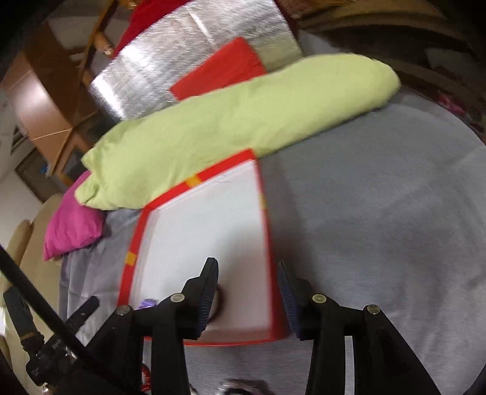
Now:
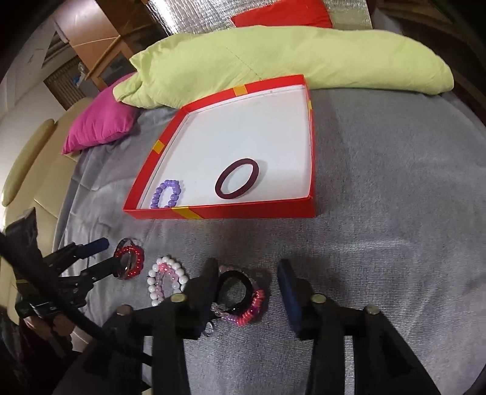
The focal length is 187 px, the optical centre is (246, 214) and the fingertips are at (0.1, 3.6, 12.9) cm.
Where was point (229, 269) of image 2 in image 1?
[231, 387]
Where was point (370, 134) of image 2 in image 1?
[331, 199]
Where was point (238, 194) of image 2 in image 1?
[215, 316]
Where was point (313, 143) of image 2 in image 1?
[270, 245]
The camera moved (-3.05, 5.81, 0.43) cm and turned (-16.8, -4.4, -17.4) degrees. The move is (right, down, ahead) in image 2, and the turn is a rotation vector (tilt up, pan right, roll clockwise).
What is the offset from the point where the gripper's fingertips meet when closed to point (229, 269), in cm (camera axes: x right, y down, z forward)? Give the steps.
Match in image 1: (231, 387)
Lens distortion: too large to triangulate
Depth by eye: about 16.2 cm
Right of the camera: about -1.5 cm
Down from the camera: about 5.0 cm
From the fingertips = (right, down, depth) - fingertips = (-1.5, 5.0, 16.2) - (0.1, 3.6, 12.9) = (-1.6, 1.4, 3.3) cm
Between the fingers? no
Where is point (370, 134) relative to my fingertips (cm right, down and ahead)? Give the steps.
Match in image 1: (331, 199)
Lens distortion: too large to triangulate
Depth by eye: about 17.6 cm
Right of the camera: about 15.2 cm
Down from the camera: about -9.7 cm
From the fingertips = (right, down, depth) - fingertips = (15.2, -9.7, 17.6) - (0.1, 3.6, 12.9) = (15.1, -13.3, 4.7) cm
Between the fingers? no
